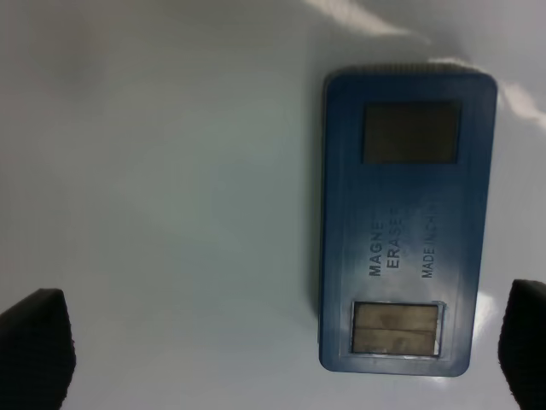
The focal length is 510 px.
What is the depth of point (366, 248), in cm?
18.0
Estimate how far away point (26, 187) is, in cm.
20.0
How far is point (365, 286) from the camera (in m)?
0.184
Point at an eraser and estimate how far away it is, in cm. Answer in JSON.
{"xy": [405, 222], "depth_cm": 17.7}
